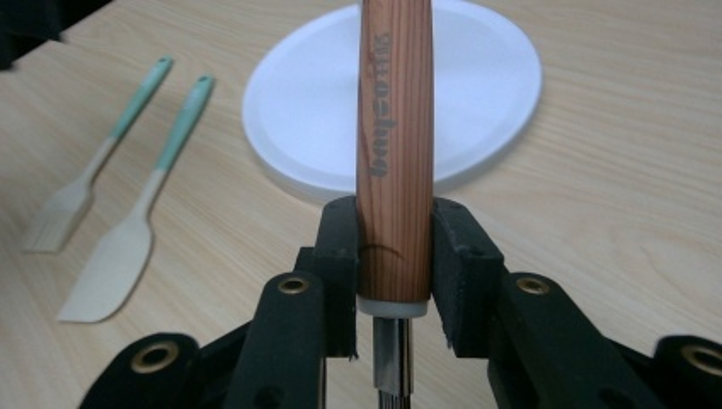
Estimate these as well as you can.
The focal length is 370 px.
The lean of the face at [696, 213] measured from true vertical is 90°.
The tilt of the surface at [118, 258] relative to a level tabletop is 2°.
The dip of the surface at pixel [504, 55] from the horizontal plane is 3°.
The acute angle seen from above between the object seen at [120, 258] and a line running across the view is 80°.
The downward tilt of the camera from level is 55°.
